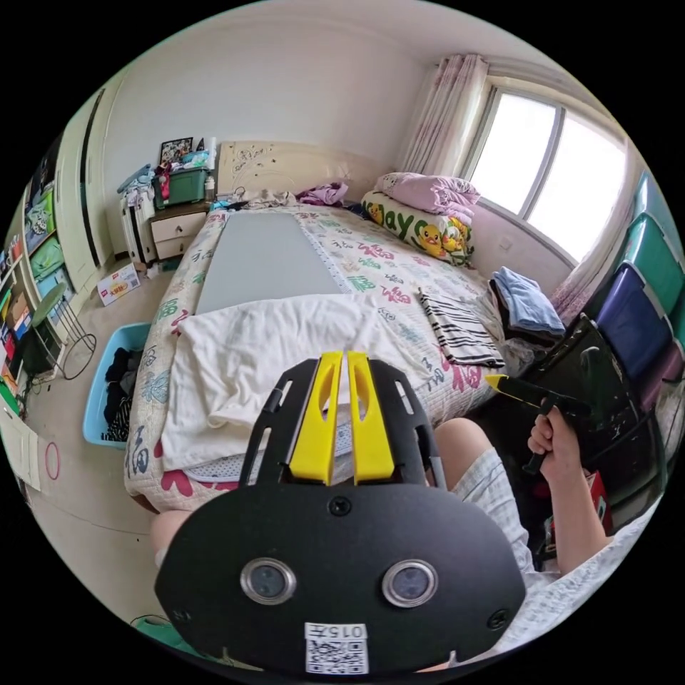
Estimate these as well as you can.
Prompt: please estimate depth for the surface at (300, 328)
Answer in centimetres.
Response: Depth: 43.9 cm.

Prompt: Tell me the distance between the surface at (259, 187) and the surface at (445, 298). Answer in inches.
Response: Looks like 74.3 in.

